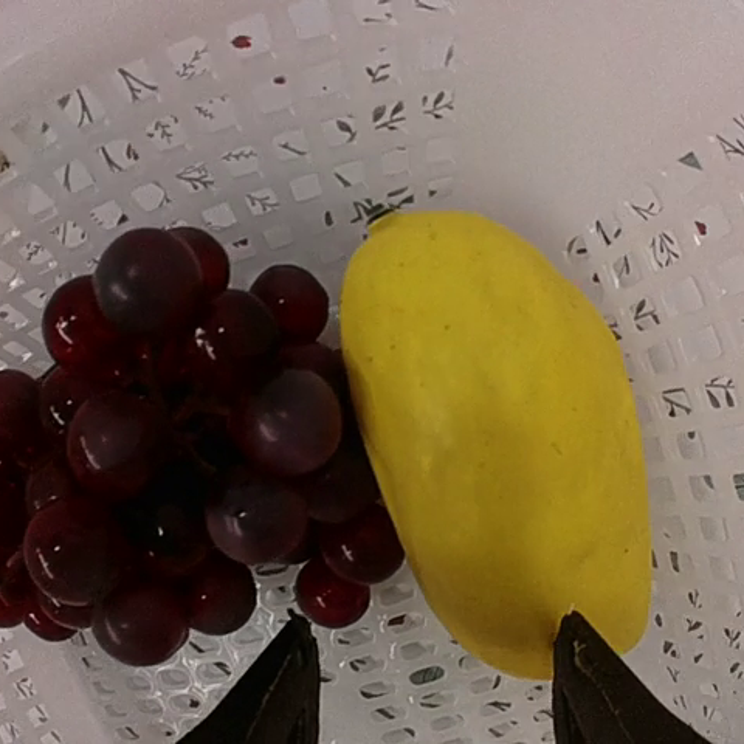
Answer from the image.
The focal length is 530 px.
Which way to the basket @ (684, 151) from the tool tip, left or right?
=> The basket? right.
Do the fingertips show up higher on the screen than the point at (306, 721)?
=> Yes.
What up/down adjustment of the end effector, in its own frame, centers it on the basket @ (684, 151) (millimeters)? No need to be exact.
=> Go 88mm up.
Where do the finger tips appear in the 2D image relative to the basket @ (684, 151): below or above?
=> The finger tips appear below the basket @ (684, 151) in the 2D image.
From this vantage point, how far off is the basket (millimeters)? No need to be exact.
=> The basket sits about 77mm away.
